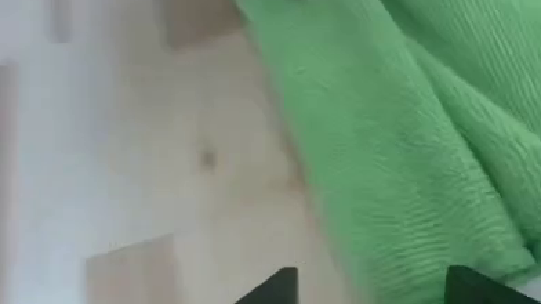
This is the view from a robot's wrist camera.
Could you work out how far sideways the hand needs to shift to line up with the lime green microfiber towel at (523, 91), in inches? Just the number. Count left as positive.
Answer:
-2.0
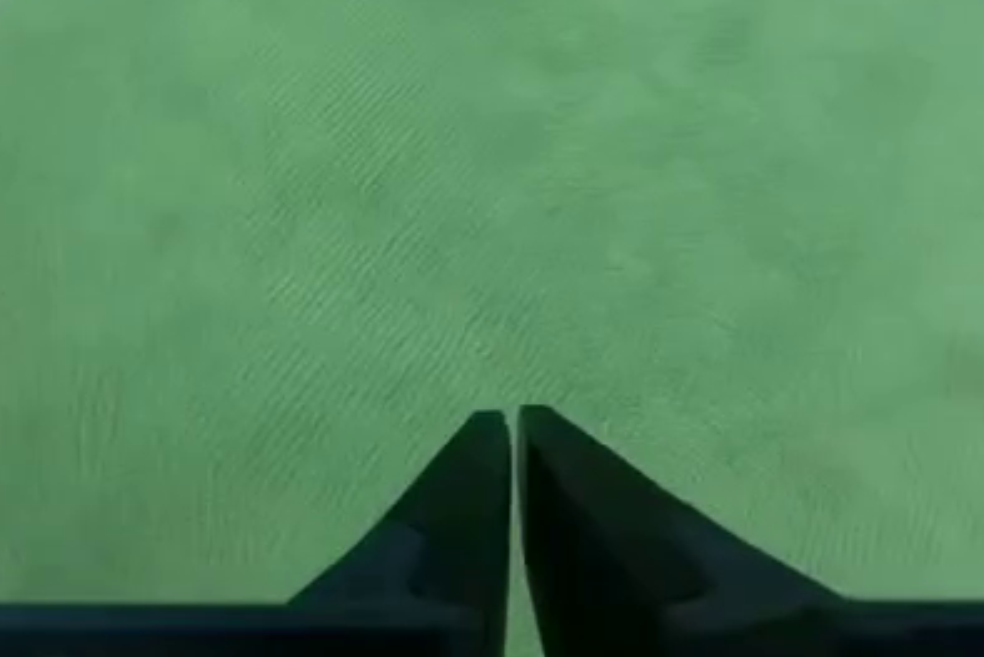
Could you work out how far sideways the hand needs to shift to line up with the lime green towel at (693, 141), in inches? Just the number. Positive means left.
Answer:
-2.2
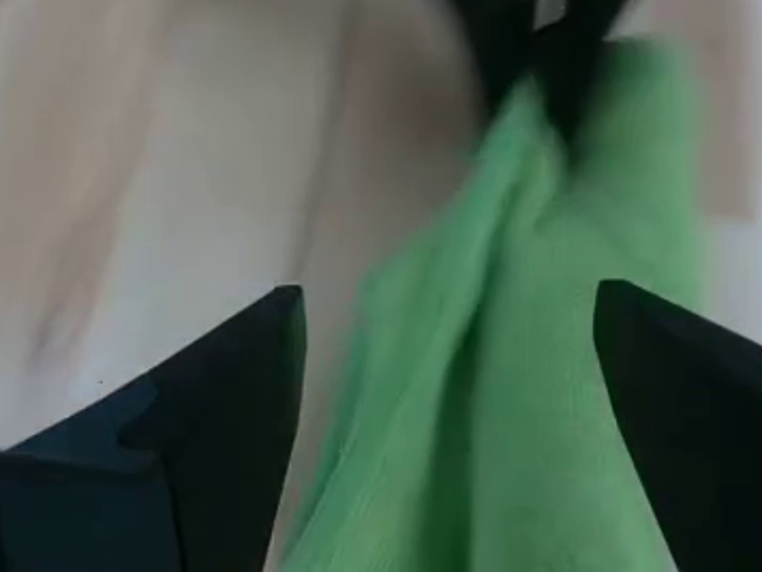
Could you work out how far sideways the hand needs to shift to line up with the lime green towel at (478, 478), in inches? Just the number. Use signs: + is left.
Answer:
-0.5
